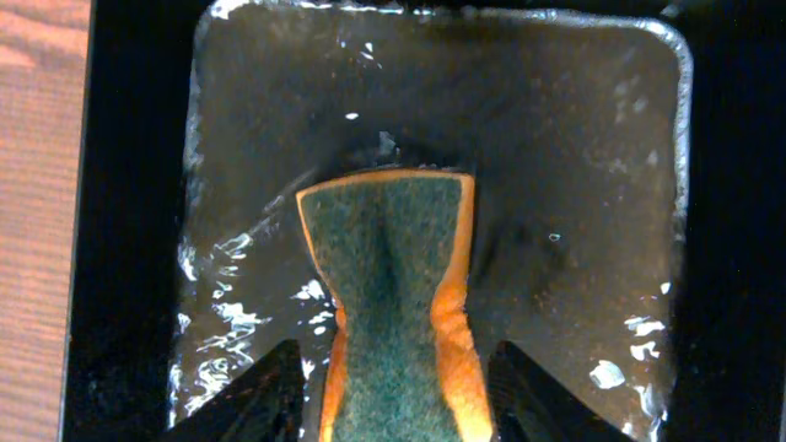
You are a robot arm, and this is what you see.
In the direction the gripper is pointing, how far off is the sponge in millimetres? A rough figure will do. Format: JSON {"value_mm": 23}
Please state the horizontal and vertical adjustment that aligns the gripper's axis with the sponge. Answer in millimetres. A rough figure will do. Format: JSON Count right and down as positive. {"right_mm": -2, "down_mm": -27}
